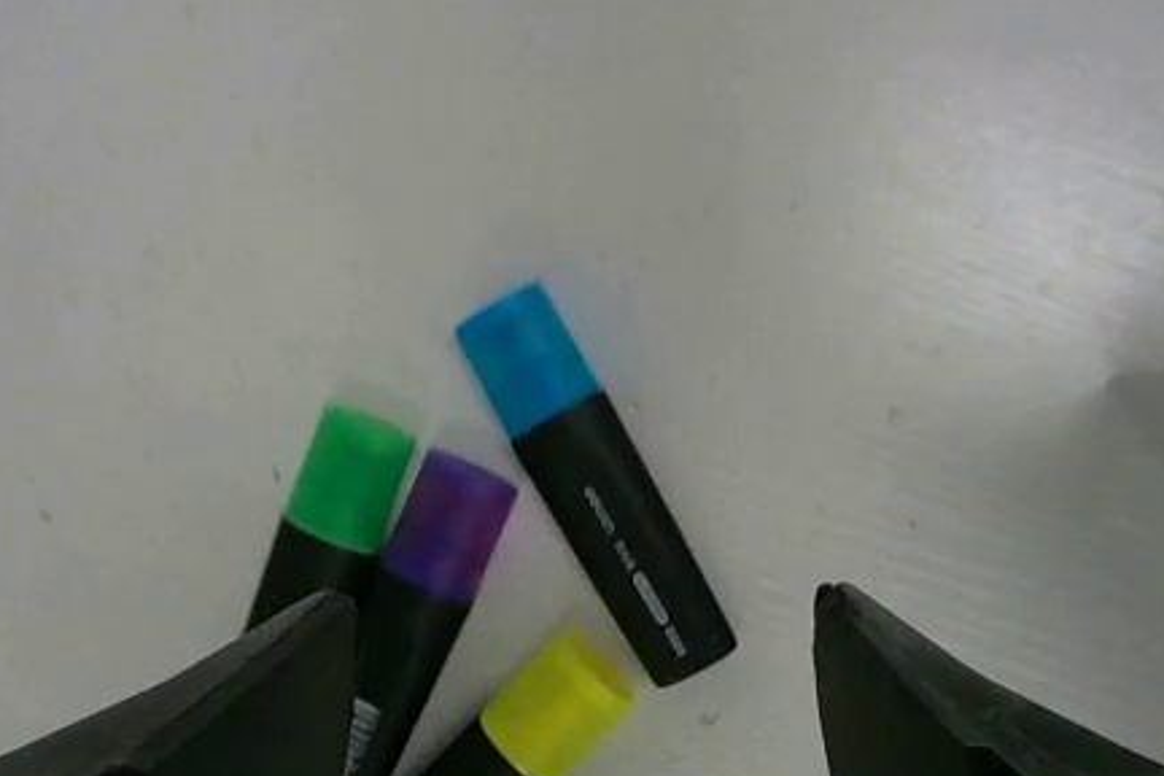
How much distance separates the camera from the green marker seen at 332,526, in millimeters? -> roughly 271 millimeters
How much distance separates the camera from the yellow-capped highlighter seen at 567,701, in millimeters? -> roughly 263 millimeters
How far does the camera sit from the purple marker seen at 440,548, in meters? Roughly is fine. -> roughly 0.27 meters
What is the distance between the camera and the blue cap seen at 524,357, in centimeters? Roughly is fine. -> roughly 26 centimeters
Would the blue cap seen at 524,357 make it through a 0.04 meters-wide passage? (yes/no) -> yes
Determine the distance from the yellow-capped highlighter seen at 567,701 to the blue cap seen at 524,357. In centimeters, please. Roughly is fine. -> roughly 9 centimeters
